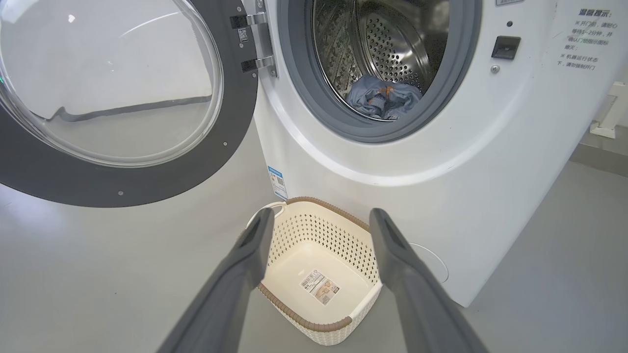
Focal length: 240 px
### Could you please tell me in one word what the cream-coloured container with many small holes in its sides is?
Basket

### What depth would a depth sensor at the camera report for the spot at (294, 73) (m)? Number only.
0.452

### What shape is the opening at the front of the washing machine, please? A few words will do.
Round, like a circle

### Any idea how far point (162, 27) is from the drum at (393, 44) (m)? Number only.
0.477

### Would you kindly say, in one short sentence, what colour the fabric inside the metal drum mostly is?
The fabric is mostly blue-grey.

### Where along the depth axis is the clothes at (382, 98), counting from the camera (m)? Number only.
0.490

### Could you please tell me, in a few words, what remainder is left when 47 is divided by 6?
A remainder of 5

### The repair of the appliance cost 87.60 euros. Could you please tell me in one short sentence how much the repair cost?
The repair cost 87.60 euros.

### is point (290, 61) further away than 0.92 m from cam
no

